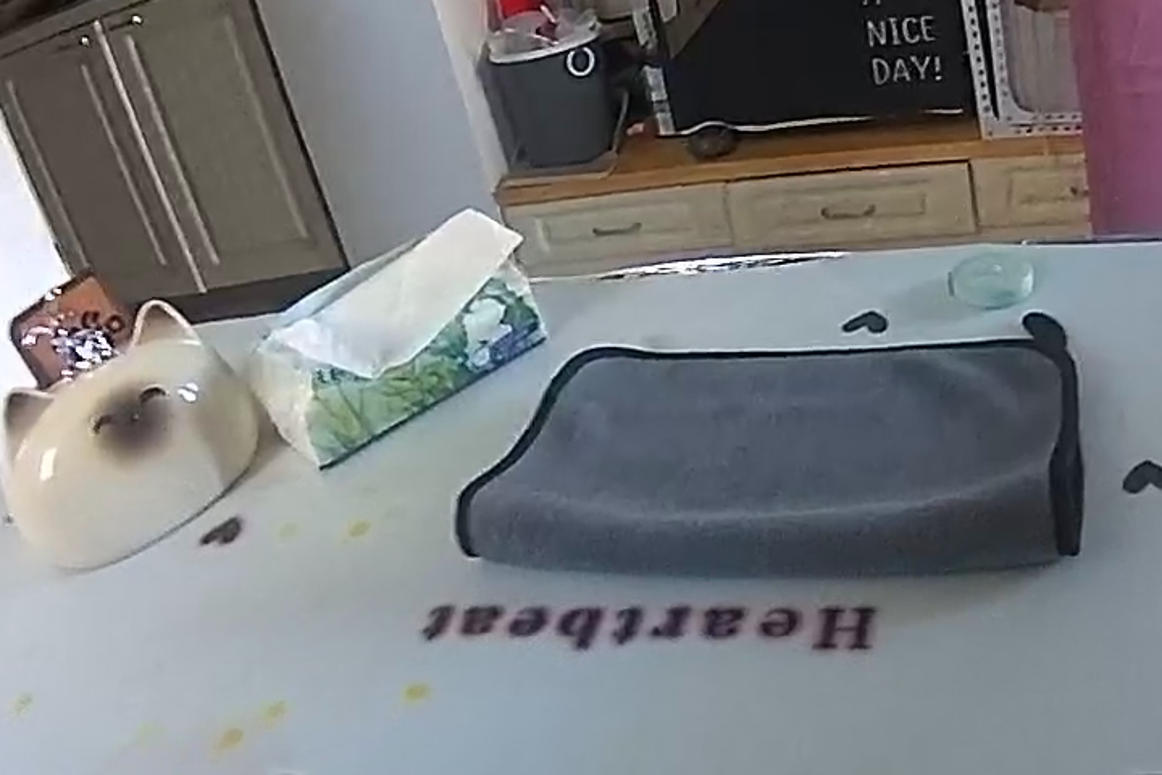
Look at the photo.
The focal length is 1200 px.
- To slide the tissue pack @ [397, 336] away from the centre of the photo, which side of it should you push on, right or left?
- Right.
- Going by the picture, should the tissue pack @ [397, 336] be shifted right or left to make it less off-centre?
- Right.
